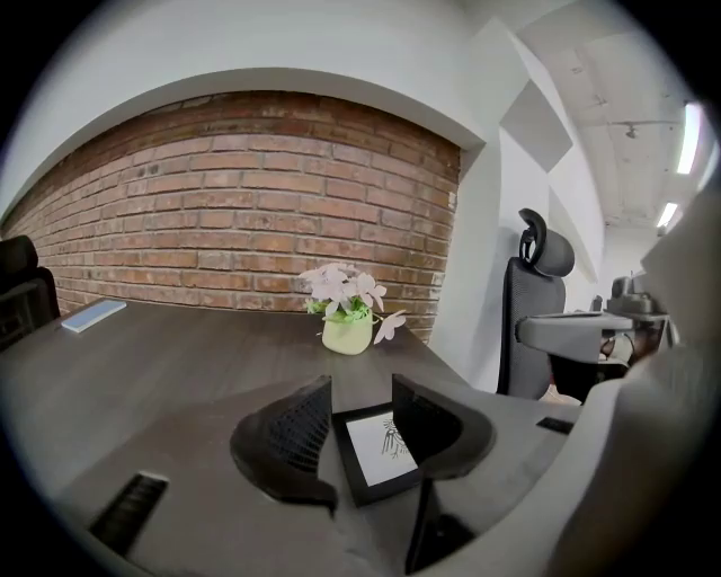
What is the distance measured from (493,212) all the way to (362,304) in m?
0.502

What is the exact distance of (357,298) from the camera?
0.981 ft

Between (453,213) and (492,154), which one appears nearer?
(492,154)

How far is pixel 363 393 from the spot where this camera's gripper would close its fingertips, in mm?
173

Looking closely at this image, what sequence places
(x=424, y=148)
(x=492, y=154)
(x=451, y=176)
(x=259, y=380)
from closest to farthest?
(x=259, y=380) < (x=492, y=154) < (x=424, y=148) < (x=451, y=176)

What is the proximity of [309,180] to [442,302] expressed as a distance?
24.79 inches

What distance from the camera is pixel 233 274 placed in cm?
42.9

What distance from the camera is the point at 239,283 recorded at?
44.0 centimetres

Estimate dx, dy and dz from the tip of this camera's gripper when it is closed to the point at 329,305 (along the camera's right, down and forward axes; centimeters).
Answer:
(-6.5, -2.4, 19.1)

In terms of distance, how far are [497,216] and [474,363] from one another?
1.529ft

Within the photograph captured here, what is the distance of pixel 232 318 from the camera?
40.0 cm

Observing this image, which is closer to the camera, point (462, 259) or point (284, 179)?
point (284, 179)

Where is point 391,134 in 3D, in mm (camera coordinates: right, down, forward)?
(100, -514, 442)

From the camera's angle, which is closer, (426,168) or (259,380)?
(259,380)

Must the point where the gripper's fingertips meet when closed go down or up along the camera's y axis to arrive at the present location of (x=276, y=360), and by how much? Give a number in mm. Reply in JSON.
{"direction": "down", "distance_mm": 79}

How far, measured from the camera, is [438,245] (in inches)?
23.22

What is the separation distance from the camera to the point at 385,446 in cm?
15.9

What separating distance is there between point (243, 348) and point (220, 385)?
0.107 meters

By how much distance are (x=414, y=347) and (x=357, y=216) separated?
40.1 cm

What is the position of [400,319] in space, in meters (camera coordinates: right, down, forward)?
(0.068, 0.052, 0.290)

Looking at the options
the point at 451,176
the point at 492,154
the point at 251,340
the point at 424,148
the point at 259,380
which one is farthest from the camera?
the point at 451,176

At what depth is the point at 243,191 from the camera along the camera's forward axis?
1.251 feet

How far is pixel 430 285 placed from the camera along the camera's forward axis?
624mm

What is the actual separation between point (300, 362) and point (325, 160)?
0.529 m

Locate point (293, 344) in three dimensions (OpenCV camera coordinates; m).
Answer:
(-0.148, 0.119, 0.347)

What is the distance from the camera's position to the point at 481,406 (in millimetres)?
46

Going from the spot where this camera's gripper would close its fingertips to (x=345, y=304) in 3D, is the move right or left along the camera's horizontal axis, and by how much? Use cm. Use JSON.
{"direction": "left", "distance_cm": 3.7}
